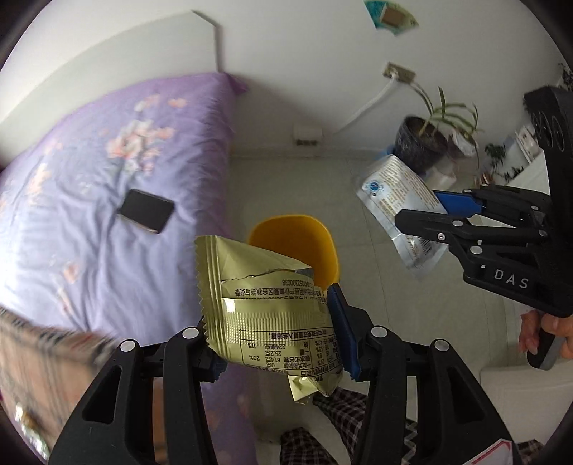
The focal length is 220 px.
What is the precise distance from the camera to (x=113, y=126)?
51.4 centimetres

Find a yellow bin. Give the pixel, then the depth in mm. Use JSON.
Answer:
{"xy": [297, 247], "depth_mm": 703}

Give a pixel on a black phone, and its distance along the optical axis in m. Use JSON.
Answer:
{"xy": [145, 211], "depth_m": 0.410}

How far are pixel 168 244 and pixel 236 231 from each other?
555 millimetres

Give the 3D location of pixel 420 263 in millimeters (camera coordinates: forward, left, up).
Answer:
(140, -100, -21)

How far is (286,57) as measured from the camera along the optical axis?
62.4 centimetres

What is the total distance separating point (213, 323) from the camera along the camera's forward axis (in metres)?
0.071

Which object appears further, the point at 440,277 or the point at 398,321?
the point at 440,277

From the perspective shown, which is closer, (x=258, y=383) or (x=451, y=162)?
(x=258, y=383)

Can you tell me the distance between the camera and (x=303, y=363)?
70mm

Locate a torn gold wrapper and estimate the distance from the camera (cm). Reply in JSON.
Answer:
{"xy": [265, 304], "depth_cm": 7.2}

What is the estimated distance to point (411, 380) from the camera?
2.329ft

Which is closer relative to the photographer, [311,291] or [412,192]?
[311,291]

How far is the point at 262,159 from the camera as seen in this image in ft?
3.655

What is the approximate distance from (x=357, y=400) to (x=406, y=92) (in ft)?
4.107

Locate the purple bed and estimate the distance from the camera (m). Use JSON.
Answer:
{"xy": [107, 200], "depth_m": 0.420}

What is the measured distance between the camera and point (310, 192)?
1.060 meters

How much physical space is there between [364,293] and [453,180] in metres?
0.920

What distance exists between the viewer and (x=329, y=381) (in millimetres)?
75

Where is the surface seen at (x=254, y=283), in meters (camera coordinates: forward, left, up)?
(0.075, 0.011, -0.016)

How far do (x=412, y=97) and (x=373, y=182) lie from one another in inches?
41.51
